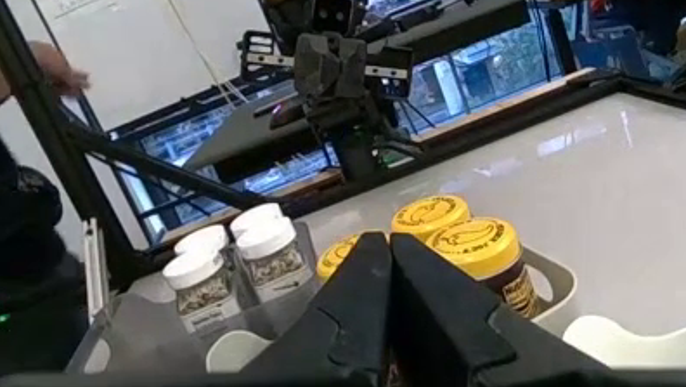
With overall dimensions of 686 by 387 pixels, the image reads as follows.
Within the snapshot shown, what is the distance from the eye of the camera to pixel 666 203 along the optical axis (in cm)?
46.5

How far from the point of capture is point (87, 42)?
332.6cm

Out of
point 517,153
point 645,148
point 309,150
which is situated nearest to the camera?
point 645,148

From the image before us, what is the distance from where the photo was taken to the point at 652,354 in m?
0.26

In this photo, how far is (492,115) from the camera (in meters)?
0.84

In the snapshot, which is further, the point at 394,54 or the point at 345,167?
the point at 345,167

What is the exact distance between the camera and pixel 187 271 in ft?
1.41

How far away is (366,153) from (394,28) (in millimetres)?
448

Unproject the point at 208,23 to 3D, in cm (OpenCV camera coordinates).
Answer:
(-78.8, -99.9, 324.8)

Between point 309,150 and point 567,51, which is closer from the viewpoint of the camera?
point 309,150

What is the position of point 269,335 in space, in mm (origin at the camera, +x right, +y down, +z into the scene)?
(-51, 98, 399)

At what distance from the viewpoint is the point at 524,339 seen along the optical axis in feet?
0.22

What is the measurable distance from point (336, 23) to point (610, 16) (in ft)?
7.89

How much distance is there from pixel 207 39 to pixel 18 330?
2686 millimetres

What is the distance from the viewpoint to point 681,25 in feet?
7.92

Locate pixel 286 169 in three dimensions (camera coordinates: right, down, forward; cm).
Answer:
(-11.4, -5.1, 114.9)

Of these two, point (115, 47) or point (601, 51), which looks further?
point (115, 47)

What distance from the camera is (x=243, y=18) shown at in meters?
3.23

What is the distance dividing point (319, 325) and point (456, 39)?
1.05 m

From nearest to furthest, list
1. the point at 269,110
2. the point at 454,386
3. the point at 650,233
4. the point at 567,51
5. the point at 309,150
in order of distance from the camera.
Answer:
1. the point at 454,386
2. the point at 650,233
3. the point at 309,150
4. the point at 269,110
5. the point at 567,51

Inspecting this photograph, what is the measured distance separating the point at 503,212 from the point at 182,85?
312.3 cm

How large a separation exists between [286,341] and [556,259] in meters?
0.43

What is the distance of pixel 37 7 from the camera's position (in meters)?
3.28
